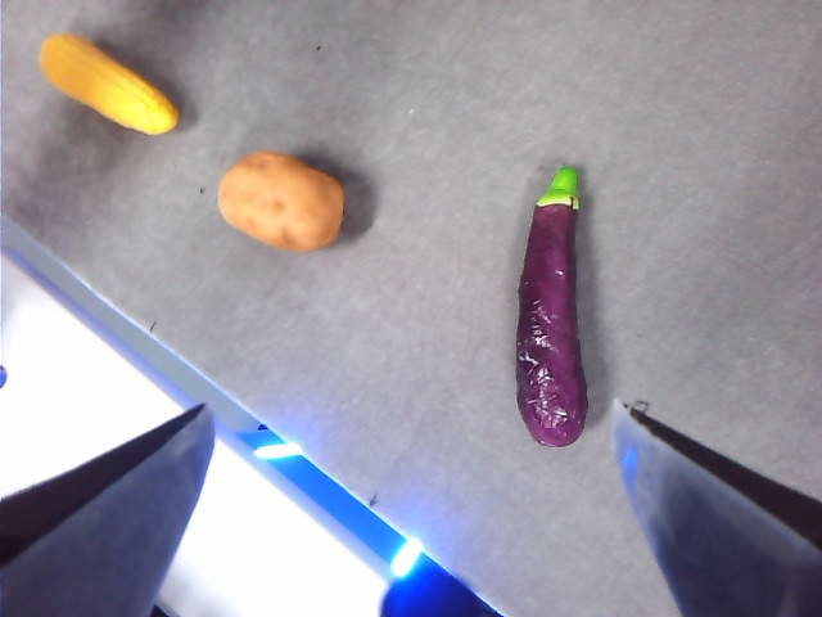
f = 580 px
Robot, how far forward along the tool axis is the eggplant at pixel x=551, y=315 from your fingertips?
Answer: 0.201 m
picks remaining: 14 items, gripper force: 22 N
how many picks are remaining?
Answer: There are 14 items left to pick.
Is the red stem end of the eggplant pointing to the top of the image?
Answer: It points to the top, but it's green.
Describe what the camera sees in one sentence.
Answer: Three vegetables, a long yellow one, a brown potato and a purple eggplant, lie on a grey surface, with gripper fingers at the lower corners and a bright white area at the lower left.
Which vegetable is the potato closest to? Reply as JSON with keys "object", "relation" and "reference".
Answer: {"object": "potato", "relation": "next to", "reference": "yellow cucumber-shaped vegetable"}
